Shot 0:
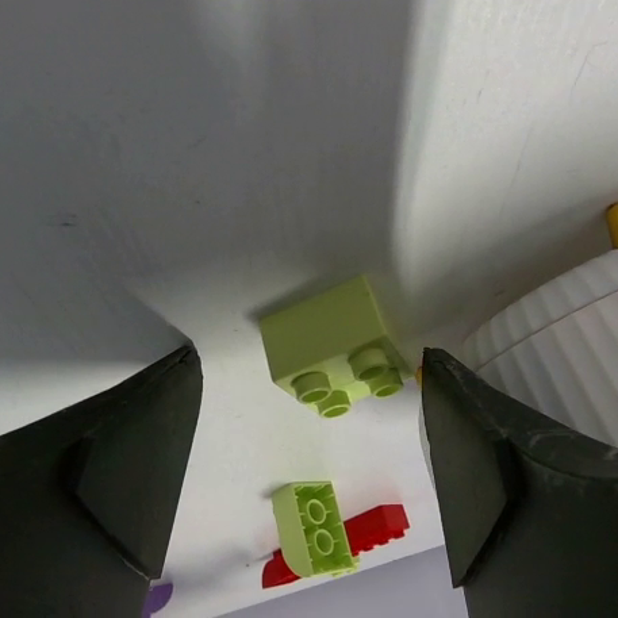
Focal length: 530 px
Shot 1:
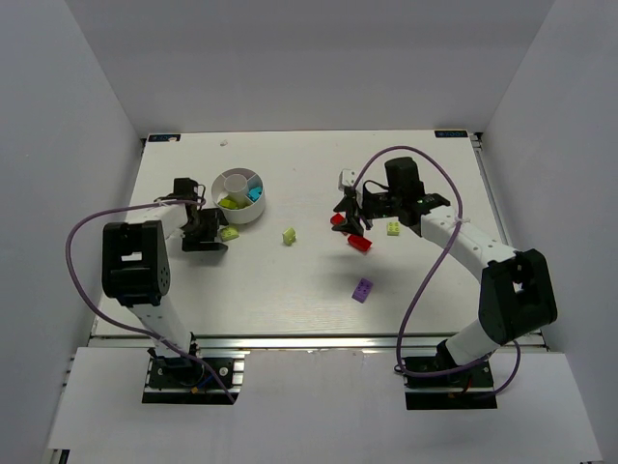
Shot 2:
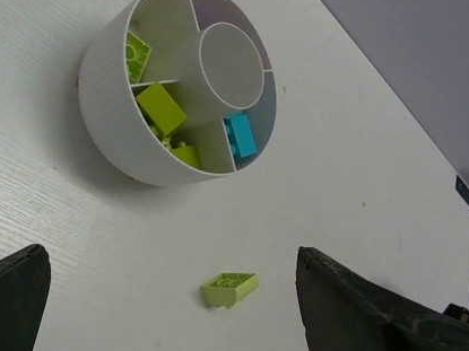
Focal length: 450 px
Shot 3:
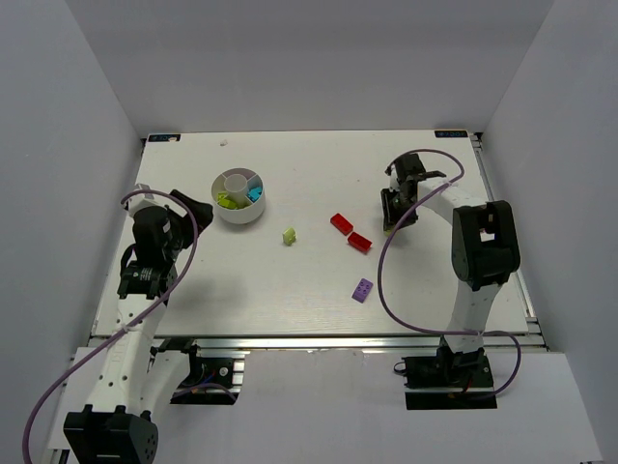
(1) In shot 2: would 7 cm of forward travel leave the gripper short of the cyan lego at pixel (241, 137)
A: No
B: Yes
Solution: B
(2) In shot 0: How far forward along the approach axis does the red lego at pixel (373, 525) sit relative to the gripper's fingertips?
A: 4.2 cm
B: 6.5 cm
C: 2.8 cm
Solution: A
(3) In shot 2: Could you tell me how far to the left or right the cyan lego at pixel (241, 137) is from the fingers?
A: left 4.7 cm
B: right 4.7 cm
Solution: B
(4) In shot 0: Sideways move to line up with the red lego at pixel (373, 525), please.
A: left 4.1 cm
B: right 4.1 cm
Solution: B
